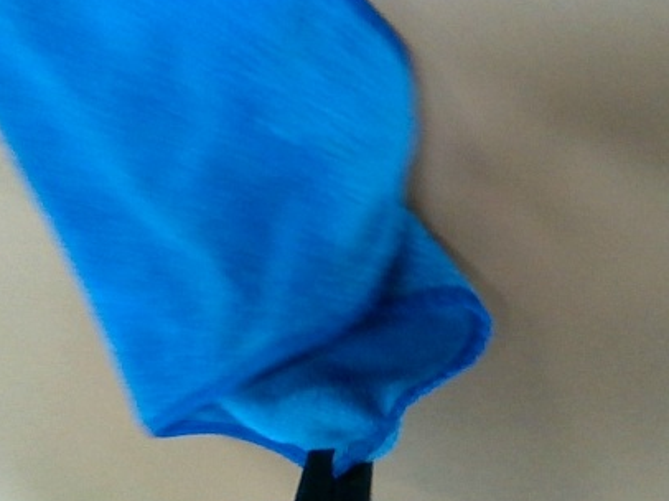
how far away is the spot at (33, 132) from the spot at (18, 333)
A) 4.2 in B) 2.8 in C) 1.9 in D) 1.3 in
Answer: A)
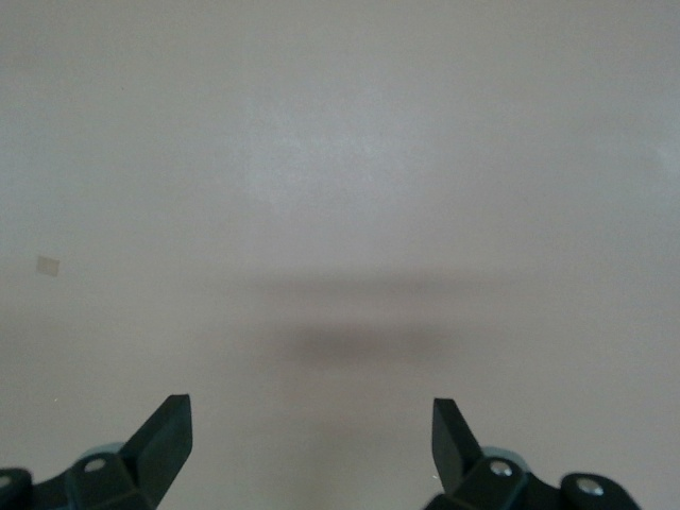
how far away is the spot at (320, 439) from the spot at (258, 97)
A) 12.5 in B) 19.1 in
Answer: B)
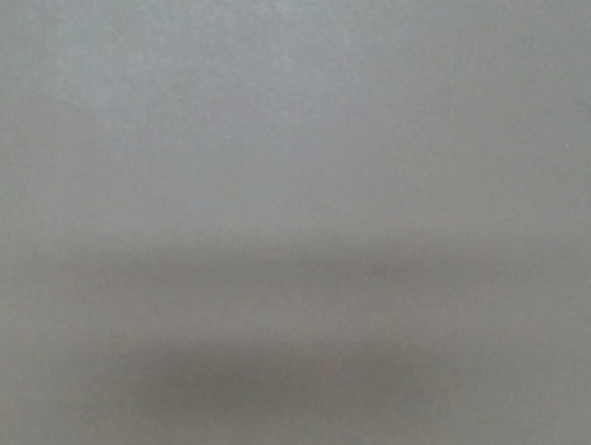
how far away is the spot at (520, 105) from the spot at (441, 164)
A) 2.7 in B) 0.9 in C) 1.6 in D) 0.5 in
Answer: A)
